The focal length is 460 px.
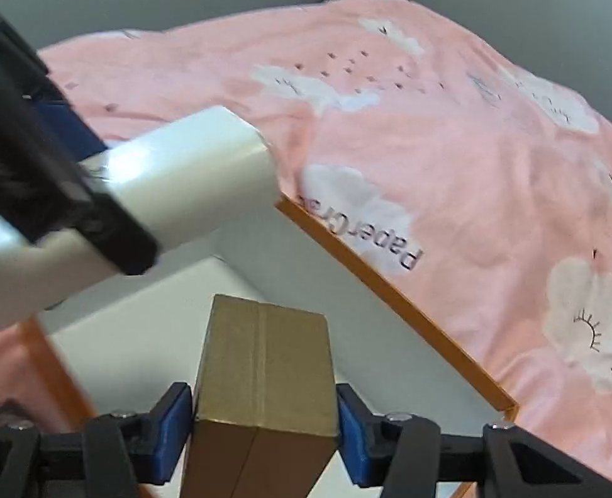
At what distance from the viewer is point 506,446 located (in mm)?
80

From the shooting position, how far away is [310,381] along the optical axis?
0.125 meters

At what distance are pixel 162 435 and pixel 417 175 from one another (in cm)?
44.3

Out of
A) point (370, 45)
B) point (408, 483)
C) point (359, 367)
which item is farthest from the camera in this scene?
point (370, 45)

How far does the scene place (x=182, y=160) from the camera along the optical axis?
0.591 ft

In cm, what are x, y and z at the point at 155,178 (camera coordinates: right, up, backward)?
(-5.7, 2.8, -17.4)

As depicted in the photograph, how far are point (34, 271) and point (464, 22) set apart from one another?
6.731 ft

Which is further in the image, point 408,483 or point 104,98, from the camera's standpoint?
point 104,98

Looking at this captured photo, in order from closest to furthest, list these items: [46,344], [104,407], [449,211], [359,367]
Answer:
[46,344], [104,407], [359,367], [449,211]

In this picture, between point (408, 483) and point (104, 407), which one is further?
point (104, 407)

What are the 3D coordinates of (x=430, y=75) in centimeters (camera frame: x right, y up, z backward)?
(23.4, 32.3, -81.7)

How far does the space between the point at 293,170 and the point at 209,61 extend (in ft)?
0.936

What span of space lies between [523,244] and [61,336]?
450mm

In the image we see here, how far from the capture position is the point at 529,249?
0.454 metres

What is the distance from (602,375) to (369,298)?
1.017ft

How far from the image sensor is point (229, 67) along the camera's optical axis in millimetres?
675

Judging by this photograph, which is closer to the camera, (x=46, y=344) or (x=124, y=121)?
(x=46, y=344)

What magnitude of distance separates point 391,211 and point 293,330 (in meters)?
0.346

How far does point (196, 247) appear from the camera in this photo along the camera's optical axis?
17.15 inches

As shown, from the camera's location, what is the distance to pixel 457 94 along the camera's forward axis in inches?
30.60

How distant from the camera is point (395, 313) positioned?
1.098ft

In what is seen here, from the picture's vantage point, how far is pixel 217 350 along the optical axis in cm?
12.8

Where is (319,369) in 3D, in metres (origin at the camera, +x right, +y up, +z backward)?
(0.004, -0.034, -0.130)
